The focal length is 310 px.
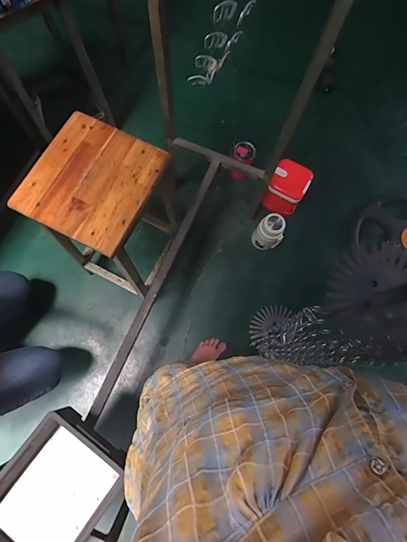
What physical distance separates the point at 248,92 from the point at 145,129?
58.5cm

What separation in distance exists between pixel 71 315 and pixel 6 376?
14.81 inches

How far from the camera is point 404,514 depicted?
0.171 m

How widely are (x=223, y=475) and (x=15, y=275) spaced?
1114 millimetres

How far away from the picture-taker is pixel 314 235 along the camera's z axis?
1408mm

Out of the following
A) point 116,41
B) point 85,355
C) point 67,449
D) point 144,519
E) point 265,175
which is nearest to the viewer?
point 144,519

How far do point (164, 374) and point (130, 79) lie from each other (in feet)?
4.709

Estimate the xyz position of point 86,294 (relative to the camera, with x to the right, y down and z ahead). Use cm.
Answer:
(-48.3, 9.6, 129.6)

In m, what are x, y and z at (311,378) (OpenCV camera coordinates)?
(0.108, 0.107, 0.314)

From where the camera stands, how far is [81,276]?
1.295 metres

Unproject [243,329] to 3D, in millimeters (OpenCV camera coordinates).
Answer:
(160, 234, 1244)

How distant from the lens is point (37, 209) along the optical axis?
720 mm

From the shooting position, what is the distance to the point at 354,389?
0.924 ft

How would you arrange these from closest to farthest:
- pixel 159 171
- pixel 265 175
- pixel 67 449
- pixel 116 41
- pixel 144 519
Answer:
pixel 144 519, pixel 159 171, pixel 67 449, pixel 265 175, pixel 116 41

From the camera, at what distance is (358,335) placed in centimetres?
56.1

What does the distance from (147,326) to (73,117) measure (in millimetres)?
775

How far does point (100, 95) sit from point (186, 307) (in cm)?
92.8

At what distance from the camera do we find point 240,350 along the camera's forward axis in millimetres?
1238

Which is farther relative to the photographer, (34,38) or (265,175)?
(34,38)

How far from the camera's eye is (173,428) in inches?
14.08

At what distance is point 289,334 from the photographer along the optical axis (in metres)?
0.757

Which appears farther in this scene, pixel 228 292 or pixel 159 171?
pixel 228 292

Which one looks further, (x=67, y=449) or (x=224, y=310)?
(x=224, y=310)
